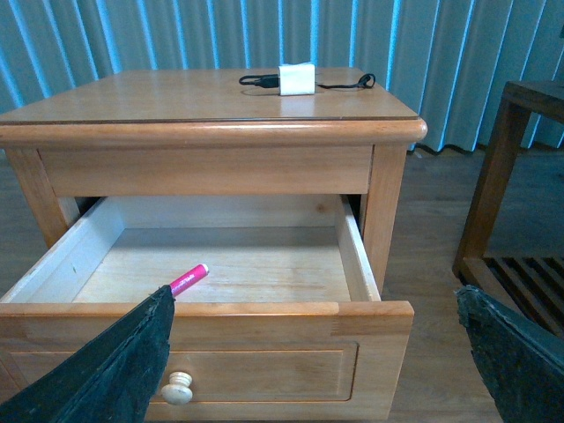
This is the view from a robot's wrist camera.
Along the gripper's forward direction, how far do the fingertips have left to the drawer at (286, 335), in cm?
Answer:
11.1 cm
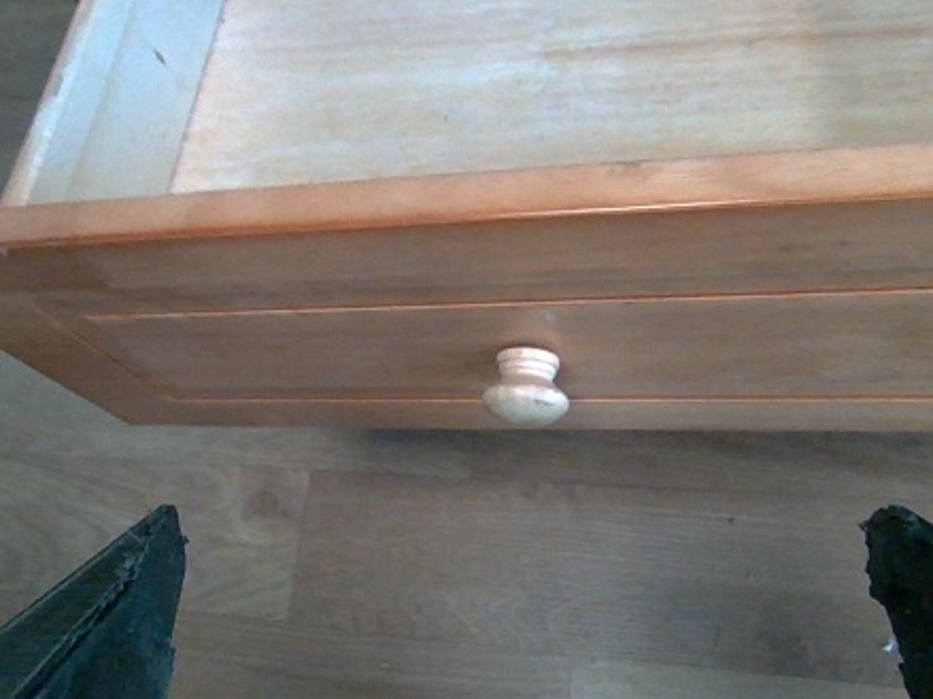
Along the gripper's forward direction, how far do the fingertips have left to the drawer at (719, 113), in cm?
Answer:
24.0 cm
